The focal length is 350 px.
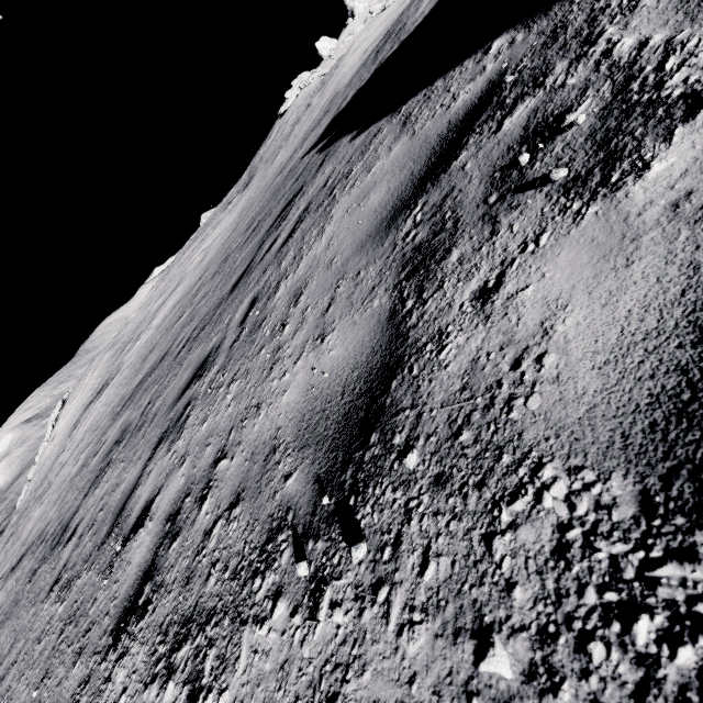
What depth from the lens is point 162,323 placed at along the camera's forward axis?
1647 cm

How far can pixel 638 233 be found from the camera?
91 cm

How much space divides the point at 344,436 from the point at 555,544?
2.83 feet

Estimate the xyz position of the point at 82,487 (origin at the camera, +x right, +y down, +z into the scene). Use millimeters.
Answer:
(-6026, 3044, 7887)

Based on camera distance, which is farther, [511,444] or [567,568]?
[511,444]

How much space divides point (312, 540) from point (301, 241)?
3.23 meters

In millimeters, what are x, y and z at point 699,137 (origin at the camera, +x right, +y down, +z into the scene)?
(906, -556, 916)

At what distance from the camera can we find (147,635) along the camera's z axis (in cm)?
194

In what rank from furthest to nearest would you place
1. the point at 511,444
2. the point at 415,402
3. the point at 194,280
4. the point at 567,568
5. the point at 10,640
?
the point at 194,280, the point at 10,640, the point at 415,402, the point at 511,444, the point at 567,568

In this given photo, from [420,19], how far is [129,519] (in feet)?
38.2

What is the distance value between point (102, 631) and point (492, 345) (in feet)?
11.0

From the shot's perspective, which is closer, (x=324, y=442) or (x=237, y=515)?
(x=324, y=442)

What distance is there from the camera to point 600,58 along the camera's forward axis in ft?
4.59

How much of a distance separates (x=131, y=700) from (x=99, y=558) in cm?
260

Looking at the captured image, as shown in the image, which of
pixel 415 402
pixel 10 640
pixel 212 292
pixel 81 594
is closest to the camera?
pixel 415 402

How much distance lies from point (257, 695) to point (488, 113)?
2.73 metres

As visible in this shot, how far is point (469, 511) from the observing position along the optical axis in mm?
891

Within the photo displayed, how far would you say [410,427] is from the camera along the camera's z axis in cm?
119

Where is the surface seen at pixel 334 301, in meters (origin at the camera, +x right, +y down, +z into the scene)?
(-0.11, -0.32, 2.27)

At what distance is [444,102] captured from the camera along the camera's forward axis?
8.32 ft

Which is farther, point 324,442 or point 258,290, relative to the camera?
point 258,290

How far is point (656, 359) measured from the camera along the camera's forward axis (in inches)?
29.3

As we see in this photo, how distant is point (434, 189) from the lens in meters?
1.96
